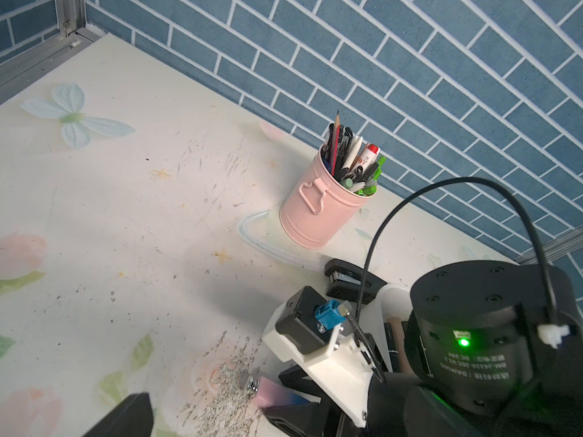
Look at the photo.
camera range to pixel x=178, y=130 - 42.8 cm
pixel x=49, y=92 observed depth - 35.0 cm
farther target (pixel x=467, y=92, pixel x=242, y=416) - pixel x=467, y=92
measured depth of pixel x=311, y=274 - 38.7 cm
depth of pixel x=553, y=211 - 71.0 cm
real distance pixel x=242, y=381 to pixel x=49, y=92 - 41.4 cm
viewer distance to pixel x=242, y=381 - 26.1 cm
